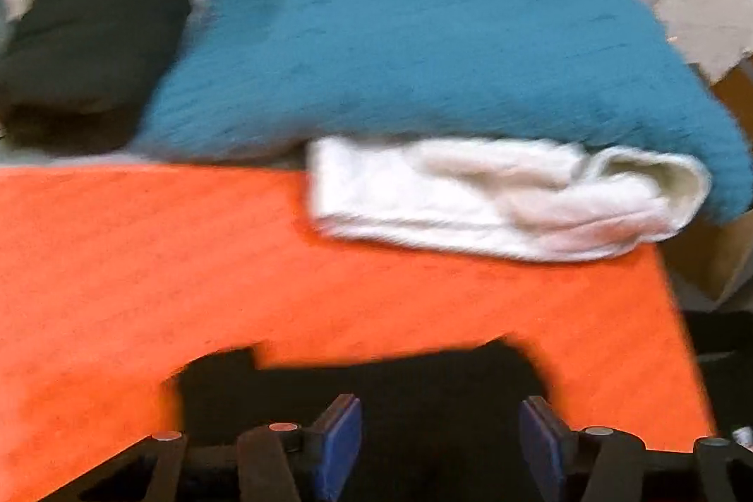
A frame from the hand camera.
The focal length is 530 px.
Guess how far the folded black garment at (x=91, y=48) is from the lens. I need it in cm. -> 30.1 cm.
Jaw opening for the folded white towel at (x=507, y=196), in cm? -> 8.1 cm.
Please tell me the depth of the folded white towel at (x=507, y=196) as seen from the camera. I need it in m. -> 0.351 m.
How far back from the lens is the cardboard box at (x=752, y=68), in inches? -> 30.1 in.
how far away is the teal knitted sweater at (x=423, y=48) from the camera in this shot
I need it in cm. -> 32.6 cm.
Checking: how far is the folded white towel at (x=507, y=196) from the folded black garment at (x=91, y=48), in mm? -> 331 mm.
